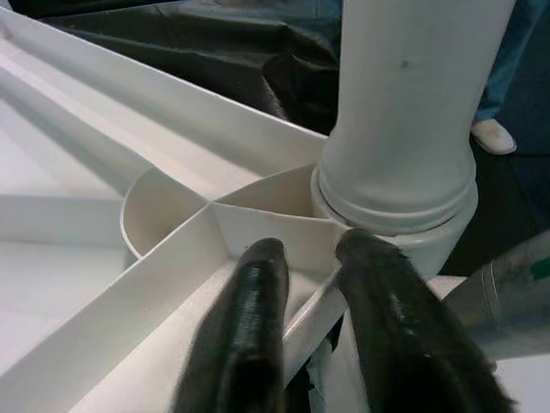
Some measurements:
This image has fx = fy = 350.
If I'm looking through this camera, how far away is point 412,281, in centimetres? 7.1 cm
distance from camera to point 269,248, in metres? 0.087 m
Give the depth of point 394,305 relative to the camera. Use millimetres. 66 mm
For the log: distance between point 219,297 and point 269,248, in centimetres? 2.0 cm
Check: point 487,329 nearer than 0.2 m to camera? No
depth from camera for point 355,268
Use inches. 3.1 in
